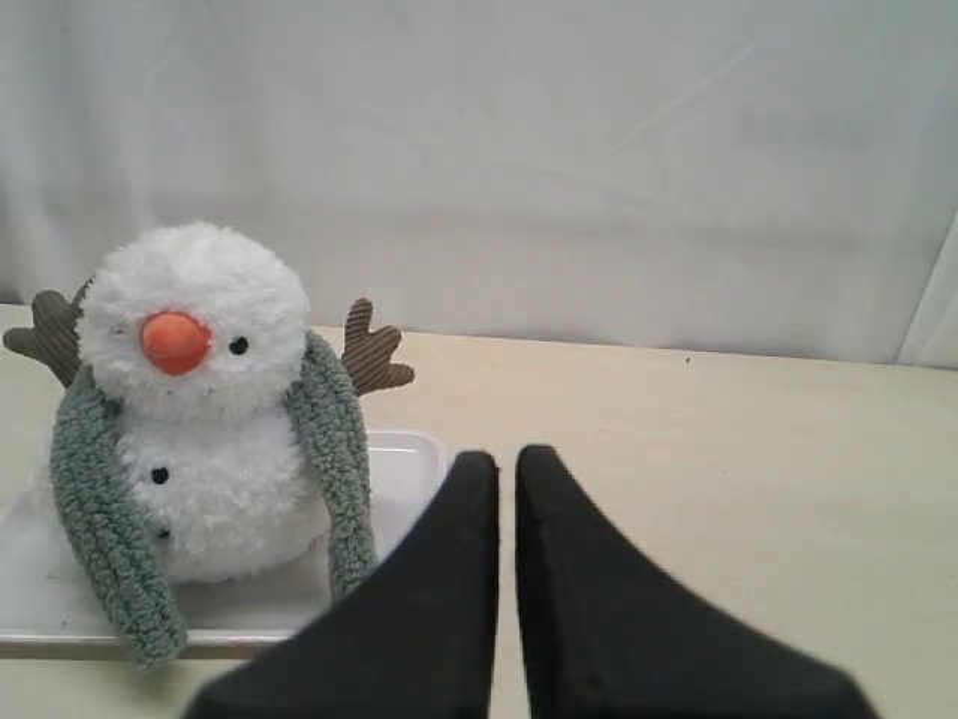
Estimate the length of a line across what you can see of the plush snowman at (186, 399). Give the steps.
True size ≈ 17.6 cm
Edge pixels: (130, 246), (250, 573)
Size in pixels = √((250 - 130)² + (573 - 246)²) = 348 px
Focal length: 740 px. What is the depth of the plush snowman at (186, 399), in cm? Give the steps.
Depth = focal length × true size / size in pixels = 740 × 17.6 / 348 = 37.4 cm
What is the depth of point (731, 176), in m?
0.655
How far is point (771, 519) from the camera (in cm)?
49.2
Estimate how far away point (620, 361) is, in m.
0.699
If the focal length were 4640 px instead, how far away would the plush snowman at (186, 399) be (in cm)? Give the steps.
Depth = focal length × true size / size in pixels = 4640 × 17.6 / 348 = 234.7 cm
